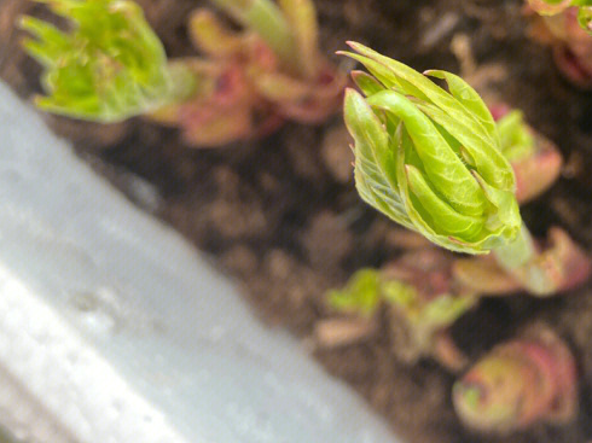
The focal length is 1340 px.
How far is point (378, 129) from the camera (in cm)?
17.1
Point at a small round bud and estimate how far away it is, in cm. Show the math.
Position in the image: (518, 385)
Endpoints: (457, 413), (573, 361)
Apparent size = √((573 - 457)² + (413 - 361)²) = 127 px
Physical size ≈ 2.4 cm
Distance from the camera = focal length × physical size / apparent size = 1340 × 2.4 / 127 = 25.3 cm
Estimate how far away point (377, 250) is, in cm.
27.2
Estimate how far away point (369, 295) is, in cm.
25.8
